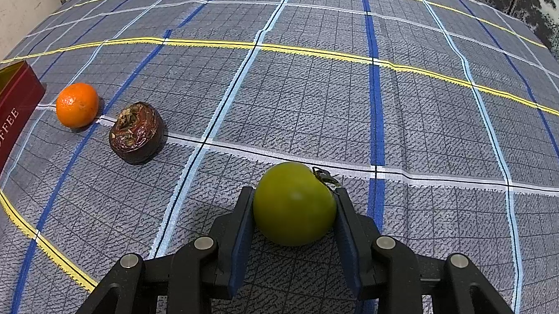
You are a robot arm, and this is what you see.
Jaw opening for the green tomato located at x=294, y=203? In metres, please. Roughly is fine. 0.03 metres
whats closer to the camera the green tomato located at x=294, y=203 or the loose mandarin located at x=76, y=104 the green tomato
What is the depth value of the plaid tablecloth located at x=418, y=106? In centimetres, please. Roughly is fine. 17 centimetres
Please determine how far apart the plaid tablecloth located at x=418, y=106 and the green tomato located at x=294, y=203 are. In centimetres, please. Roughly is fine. 13 centimetres
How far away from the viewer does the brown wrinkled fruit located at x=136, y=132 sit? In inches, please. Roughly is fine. 5 inches
